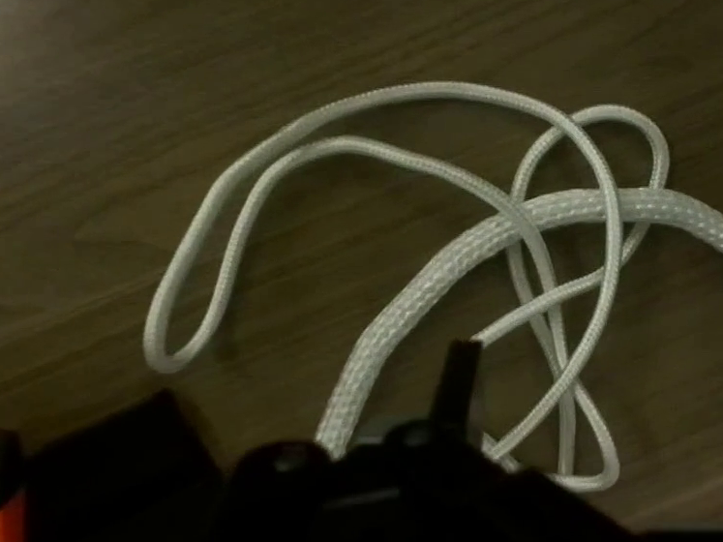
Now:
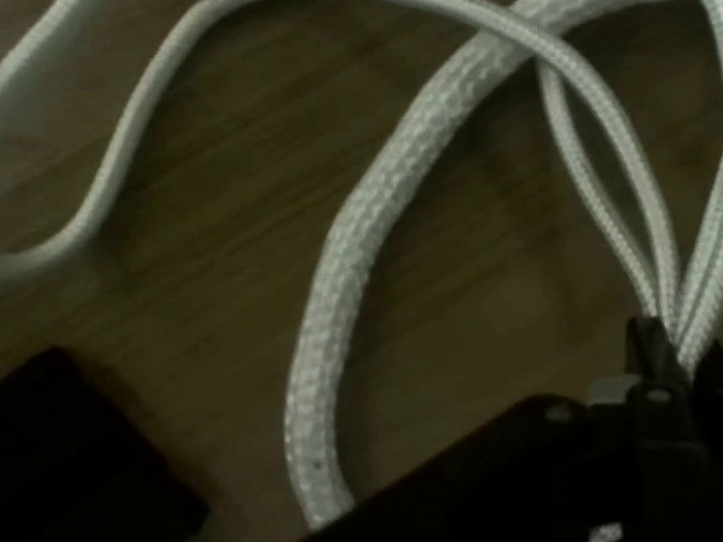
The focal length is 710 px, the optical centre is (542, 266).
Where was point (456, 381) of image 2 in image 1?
hidden
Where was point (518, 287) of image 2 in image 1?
[481, 393]
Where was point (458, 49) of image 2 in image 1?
[462, 235]
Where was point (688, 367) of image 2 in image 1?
on the gripper
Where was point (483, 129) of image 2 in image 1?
[473, 284]
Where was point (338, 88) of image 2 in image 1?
[380, 246]
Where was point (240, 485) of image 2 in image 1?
hidden
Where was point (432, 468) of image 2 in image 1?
on the gripper
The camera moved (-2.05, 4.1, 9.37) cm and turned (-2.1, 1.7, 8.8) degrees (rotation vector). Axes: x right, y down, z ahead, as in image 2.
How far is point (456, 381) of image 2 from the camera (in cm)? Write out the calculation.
Same point in image 1: hidden, so can't triangulate
Depth ≈ 21.7 cm
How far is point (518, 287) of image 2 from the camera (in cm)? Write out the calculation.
Same point in image 1: (481, 393)
Lens distortion: small
Without the rotation = (481, 393) rotated by (2.1, -1.7, -8.8) degrees = (478, 376)
Shift in y = 376 - 287 = 89 px
Pixels from centre = 376 - 266 = 110 px
Depth = (focal length × move down - pixels from centre × move ahead) / shift = (710 × 4.1 - 110 × 9.37) / 89 = (2911 - 1030.7) / 89 = 1880.3 / 89 = 21.1 cm
